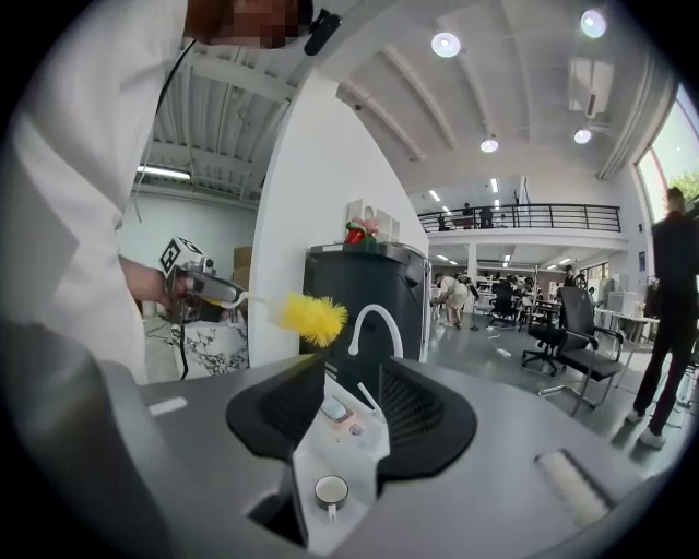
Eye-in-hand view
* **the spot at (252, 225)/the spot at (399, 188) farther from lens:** spot at (252, 225)
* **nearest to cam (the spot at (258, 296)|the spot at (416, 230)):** spot at (258, 296)
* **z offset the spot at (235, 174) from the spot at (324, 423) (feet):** 7.3
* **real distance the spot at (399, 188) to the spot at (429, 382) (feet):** 11.1
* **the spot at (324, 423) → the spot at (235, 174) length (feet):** 13.3
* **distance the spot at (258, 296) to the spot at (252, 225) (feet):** 12.4
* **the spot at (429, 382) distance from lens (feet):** 0.2
